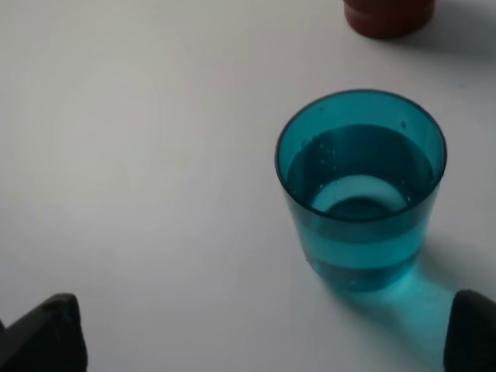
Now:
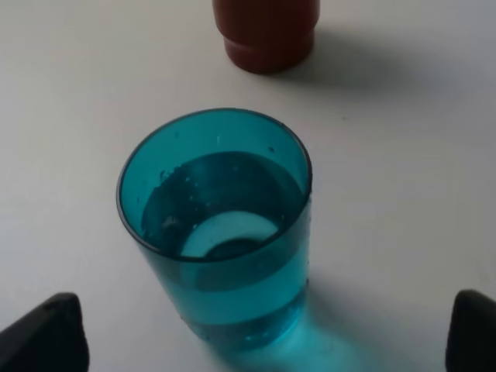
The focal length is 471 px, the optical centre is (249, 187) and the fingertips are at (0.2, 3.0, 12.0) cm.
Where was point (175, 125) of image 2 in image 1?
[322, 102]
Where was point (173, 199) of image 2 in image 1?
[309, 162]
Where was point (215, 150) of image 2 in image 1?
[351, 123]
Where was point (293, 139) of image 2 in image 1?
[431, 122]
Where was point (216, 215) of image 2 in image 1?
[343, 177]
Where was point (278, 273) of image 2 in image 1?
[400, 237]
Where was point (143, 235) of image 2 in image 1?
[289, 189]
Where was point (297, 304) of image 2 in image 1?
[411, 261]
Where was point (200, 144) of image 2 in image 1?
[338, 118]
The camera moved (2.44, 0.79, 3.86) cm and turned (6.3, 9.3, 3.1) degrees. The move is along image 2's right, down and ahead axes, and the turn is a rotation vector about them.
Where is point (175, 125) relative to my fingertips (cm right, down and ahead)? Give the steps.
In image 1: (322, 102)
Lens distortion: small
Corrected for the turn = (322, 102) rotated by (-6.3, -9.3, -3.1) degrees = (241, 154)
Parallax in x = 241 - 175 = 66 px
Pixels from centre = 241 - 249 = -8 px
Depth = (focal length × move right - pixels from centre × move ahead) / parallax = (471 × 2.44 - (-8) × 3.86) / 66 = (1149.24 - (-30.88)) / 66 = 1180.12 / 66 = 17.9 cm
Right of the camera = (x - centre x) × depth / focal length = (175 - 249) × 17.9 / 471 = -2.8 cm
Down from the camera = (y - centre y) × depth / focal length = (125 - 187) × 17.9 / 471 = -2.4 cm
Offset = (right, down, depth) - fingertips = (-2.8, -2.4, 17.9) - (0.2, 3.0, 12.0) = (-3.0, -5.4, 5.9) cm
Would the fingertips close on that exact spot? no
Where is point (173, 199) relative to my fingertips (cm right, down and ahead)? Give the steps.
In image 1: (309, 162)
Lens distortion: small
Corrected for the turn = (309, 162) rotated by (-6.3, -9.3, -3.1) degrees = (232, 213)
Parallax in x = 232 - 173 = 59 px
Pixels from centre = 232 - 249 = -17 px
Depth = (focal length × move right - pixels from centre × move ahead) / parallax = (471 × 2.44 - (-17) × 3.86) / 59 = (1149.24 - (-65.62)) / 59 = 1214.86 / 59 = 20.6 cm
Right of the camera = (x - centre x) × depth / focal length = (173 - 249) × 20.6 / 471 = -3.3 cm
Down from the camera = (y - centre y) × depth / focal length = (199 - 187) × 20.6 / 471 = 0.5 cm
Offset = (right, down, depth) - fingertips = (-3.3, 0.5, 20.6) - (0.2, 3.0, 12.0) = (-3.5, -2.5, 8.6) cm
Would the fingertips close on that exact spot? no
